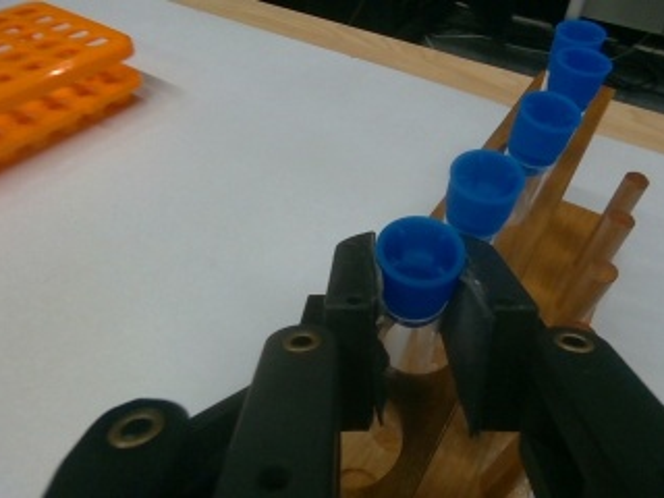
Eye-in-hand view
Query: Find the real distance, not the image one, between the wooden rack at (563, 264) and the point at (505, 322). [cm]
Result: 17.2 centimeters
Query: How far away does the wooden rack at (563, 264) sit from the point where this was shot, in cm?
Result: 21.9 centimeters
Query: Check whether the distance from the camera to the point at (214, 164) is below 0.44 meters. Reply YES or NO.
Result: YES
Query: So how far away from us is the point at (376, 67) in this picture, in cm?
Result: 39.3 centimeters
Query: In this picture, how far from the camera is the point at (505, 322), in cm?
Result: 7.1 centimeters
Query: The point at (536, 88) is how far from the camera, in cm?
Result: 19.9 centimeters
